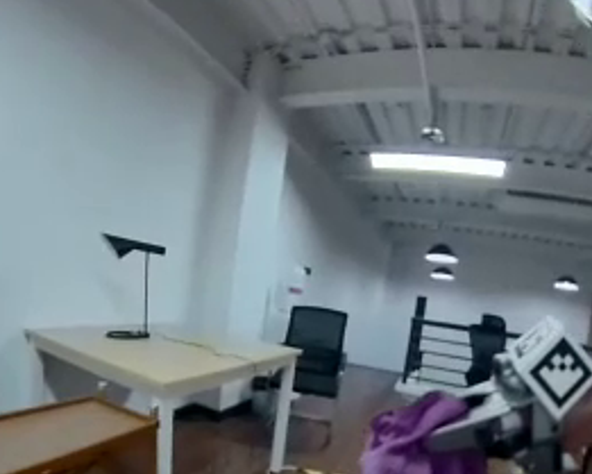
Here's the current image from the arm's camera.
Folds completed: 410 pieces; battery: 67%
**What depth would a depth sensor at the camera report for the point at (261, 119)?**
8.0 ft

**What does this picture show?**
A white-walled room with a lamp on a pale table, a black office chair, hanging ceiling lights, and a gripper near some purple fabric.

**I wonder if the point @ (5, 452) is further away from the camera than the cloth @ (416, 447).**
yes

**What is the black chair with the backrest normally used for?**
It is for sitting on, such as while working at a desk.

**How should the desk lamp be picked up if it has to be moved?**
By its base or thin stem, gently

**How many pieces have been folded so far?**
410 pieces

